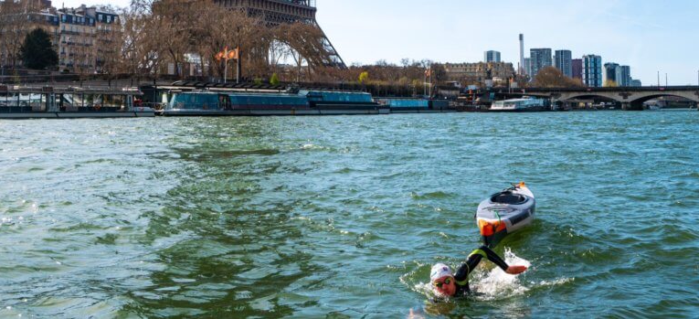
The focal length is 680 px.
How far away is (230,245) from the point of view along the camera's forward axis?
39.2ft

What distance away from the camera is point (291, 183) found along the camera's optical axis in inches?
782

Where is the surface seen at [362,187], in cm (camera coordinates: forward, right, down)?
(1928, 36, 81)

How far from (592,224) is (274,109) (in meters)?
64.3

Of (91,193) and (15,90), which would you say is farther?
(15,90)

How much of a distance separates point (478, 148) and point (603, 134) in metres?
15.4

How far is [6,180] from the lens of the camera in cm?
1982

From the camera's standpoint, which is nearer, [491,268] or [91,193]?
[491,268]

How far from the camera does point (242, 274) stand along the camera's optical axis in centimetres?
1008

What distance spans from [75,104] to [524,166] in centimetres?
5255

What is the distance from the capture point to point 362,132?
47283mm

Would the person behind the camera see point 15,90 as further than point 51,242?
Yes

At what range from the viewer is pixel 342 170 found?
23.3 m

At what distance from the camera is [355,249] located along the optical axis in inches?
469

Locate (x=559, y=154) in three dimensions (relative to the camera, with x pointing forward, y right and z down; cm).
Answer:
(2938, 912, -20)

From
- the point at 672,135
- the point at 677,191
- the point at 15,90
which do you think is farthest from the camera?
the point at 15,90

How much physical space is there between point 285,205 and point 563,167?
1229 centimetres

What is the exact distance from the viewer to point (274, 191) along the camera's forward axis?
18.1 m

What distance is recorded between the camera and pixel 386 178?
21329mm

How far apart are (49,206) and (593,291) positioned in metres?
12.1

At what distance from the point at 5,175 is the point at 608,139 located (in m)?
32.1

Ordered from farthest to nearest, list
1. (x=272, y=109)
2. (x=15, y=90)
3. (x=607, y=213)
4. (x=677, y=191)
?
(x=272, y=109), (x=15, y=90), (x=677, y=191), (x=607, y=213)

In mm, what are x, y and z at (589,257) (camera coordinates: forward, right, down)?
(11447, 4064, 1653)
